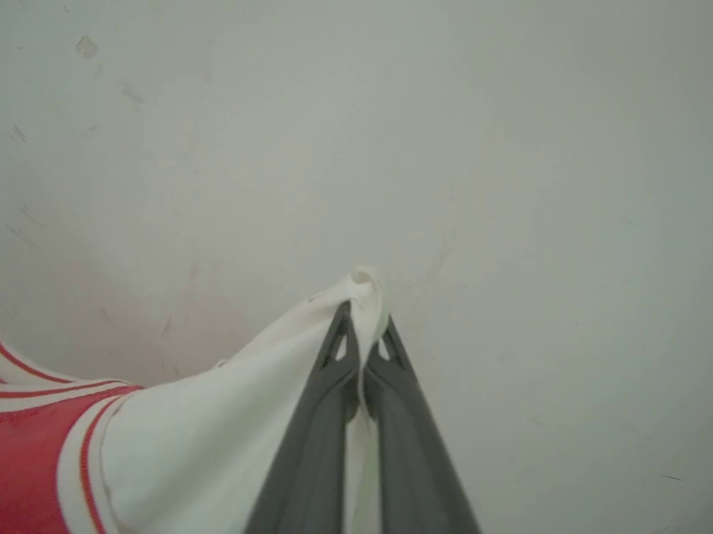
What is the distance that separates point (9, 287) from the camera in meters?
0.362

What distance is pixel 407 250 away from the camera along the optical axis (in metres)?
0.347

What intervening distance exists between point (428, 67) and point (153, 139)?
0.236 metres

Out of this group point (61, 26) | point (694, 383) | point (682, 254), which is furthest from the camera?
point (694, 383)

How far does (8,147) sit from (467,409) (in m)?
0.519

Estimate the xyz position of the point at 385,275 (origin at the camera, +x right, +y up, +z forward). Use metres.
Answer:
(0.028, -0.009, 0.357)

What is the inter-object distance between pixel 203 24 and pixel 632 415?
0.601 meters

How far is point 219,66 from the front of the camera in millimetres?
290

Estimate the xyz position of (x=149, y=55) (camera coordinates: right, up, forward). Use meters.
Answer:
(-0.164, 0.167, 0.287)

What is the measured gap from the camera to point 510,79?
11.56 inches

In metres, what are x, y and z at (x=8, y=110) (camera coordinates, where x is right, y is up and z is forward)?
(-0.293, 0.132, 0.299)

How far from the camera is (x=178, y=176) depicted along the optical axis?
32.1 cm

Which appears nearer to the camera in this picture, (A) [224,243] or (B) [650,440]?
(A) [224,243]

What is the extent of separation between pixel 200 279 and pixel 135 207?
0.086m

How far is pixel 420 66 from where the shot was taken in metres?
0.291

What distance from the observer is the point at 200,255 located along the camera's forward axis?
349mm

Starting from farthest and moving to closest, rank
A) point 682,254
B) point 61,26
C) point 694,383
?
point 694,383, point 682,254, point 61,26

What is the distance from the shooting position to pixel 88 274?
356mm

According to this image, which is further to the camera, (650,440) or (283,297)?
(650,440)

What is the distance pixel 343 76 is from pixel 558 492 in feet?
1.864

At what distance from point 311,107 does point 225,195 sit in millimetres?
107

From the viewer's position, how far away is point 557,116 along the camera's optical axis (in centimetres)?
30.4

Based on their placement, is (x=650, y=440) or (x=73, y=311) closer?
(x=73, y=311)
